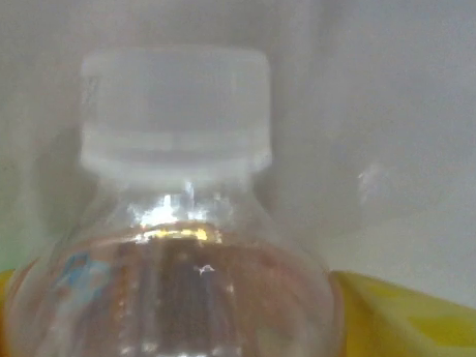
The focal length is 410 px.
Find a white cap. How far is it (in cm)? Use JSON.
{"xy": [175, 114], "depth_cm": 8.7}
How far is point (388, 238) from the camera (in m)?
0.10
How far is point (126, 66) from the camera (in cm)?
9.2
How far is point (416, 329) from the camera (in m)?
0.07
